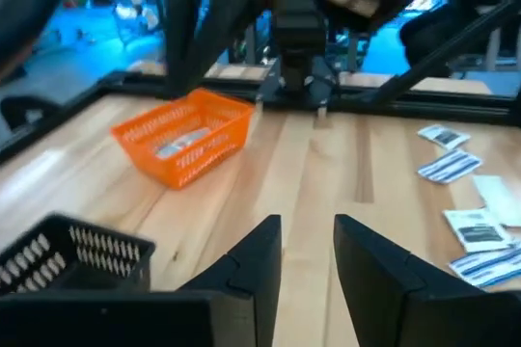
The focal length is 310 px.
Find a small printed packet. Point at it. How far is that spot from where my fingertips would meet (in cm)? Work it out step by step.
Where the fingertips would meet: at (309, 231), depth ~ 11.0 cm
Small printed packet: at (436, 133), depth ~ 48.1 cm
Forward = object depth - fingertip depth = 48.1 - 11.0 = 37.1 cm
Right of the fingertips ~ 23.1 cm
Down from the fingertips ~ -8.5 cm
Distance = sqrt(forward**2 + right**2 + down**2) = sqrt(37.1**2 + 23.1**2 + (-8.5)**2) = 44.5 cm
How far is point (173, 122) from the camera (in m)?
0.458
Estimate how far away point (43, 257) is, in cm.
27.1
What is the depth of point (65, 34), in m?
3.523
